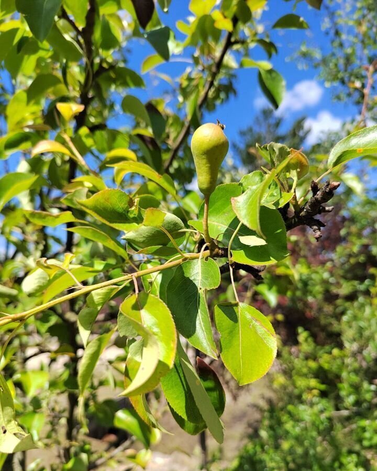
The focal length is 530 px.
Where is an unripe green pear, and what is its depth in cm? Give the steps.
Pixel: (209, 154)
Edges: (205, 195), (211, 122)
Span in the image = √((211 - 205)² + (195 - 122)²) = 73 px
Real span ≈ 4.7 cm
Depth = focal length × real span / span in the image = 530 × 4.7 / 73 = 34.1 cm
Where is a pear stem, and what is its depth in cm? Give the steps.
Pixel: (206, 221)
Edges: (206, 194), (210, 246)
Span in the image = √((210 - 206)² + (246 - 194)²) = 52 px
Real span ≈ 3.6 cm
Depth = focal length × real span / span in the image = 530 × 3.6 / 52 = 36.7 cm
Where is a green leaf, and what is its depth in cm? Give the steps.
Pixel: (153, 337)
Edges: (144, 292), (153, 388)
Span in the image = √((153 - 144)² + (388 - 292)²) = 96 px
Real span ≈ 5.5 cm
Depth = focal length × real span / span in the image = 530 × 5.5 / 96 = 30.4 cm
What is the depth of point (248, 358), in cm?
33.5
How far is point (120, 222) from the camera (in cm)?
37.2
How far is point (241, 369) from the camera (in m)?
0.332
